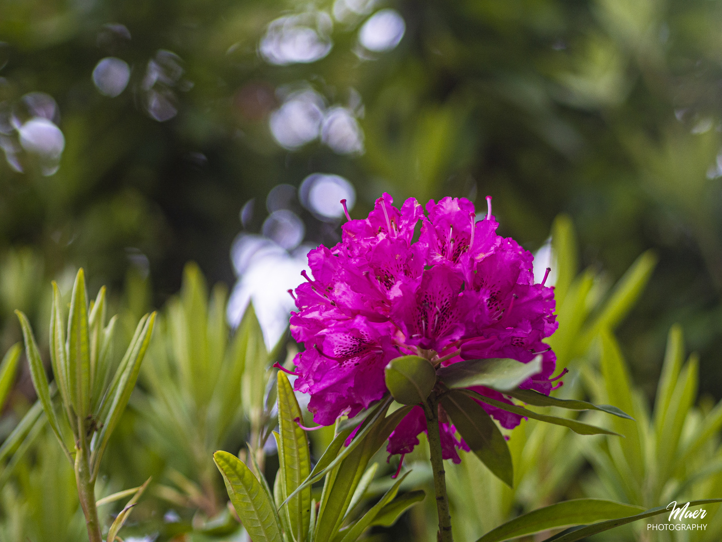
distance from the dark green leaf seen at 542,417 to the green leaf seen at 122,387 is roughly 24 cm
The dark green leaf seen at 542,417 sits 34 cm from the camera.
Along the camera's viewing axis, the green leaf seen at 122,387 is 42 cm out.
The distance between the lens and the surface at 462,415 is 38 cm.
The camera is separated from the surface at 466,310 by 35 cm.
